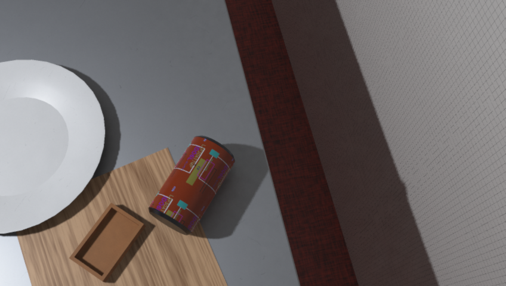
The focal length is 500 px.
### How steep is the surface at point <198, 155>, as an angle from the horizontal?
11 degrees.

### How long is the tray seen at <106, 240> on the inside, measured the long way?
0.079 m.

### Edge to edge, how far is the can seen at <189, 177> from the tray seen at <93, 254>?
0.017 m.

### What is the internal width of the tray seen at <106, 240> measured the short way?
0.046 m.

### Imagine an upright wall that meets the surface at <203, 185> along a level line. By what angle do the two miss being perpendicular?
36 degrees.

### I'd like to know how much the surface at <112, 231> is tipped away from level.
0 degrees.

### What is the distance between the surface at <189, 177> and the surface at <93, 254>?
0.169 m.

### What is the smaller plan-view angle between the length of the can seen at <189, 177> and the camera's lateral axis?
61 degrees.

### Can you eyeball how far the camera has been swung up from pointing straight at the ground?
22 degrees.

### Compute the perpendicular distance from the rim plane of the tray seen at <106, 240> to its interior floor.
0.009 m.

